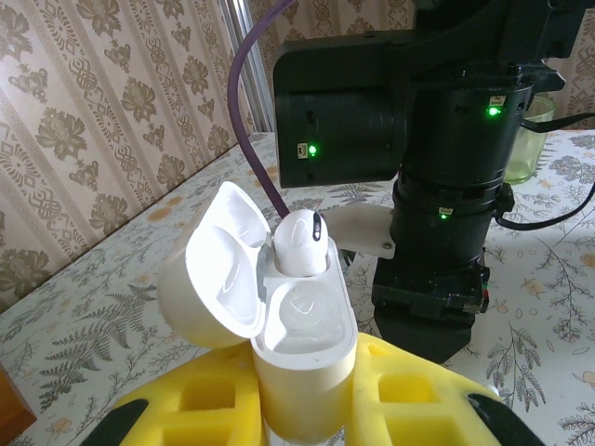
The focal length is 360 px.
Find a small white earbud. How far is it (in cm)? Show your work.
Location: (302, 232)
Edge pixels: (274, 243), (327, 243)
Apparent span = 327 − 274 = 53 px
Actual span ≈ 1.4 cm
Distance = focal length × actual span / apparent span = 360 × 1.4 / 53 = 9.5 cm
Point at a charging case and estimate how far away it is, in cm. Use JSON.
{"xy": [224, 295], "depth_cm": 6.9}
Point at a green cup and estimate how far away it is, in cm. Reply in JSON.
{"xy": [530, 143], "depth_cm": 41.9}
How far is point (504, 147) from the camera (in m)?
0.18
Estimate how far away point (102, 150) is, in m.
0.56
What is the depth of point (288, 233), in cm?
9.5
